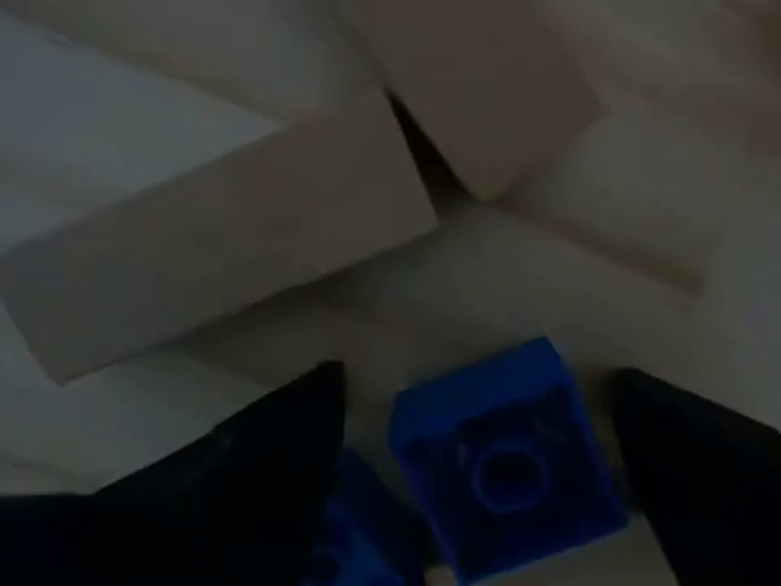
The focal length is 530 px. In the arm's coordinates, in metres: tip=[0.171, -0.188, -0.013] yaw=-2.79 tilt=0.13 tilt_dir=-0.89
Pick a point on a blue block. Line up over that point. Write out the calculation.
Blue block: pixel (503, 459)
Where the gripper would land: (484, 385)
Gap right in the image ~ 0.003 m
Gap up in the image ~ -0.007 m
Image right, in the arm's axes = (cos(yaw), sin(yaw)) = (cos(-2.79), sin(-2.79)) = (-0.939, -0.344)
Image up, in the arm's axes = (-sin(yaw), cos(yaw)) = (0.344, -0.939)
Move = gap right * image right + gap up * image up = 0.003 * (-0.939, -0.344) + (-0.007) * (0.344, -0.939) = (-0.005, 0.006) m
Goal = tip + move = (0.171, -0.188) + (-0.005, 0.006) = (0.166, -0.182) m
Length of the move = sqrt((-0.005)**2 + 0.006**2) = 0.008 m
Lined up before the move (within 0.02 m)? 0.008 < 0.02, so yes
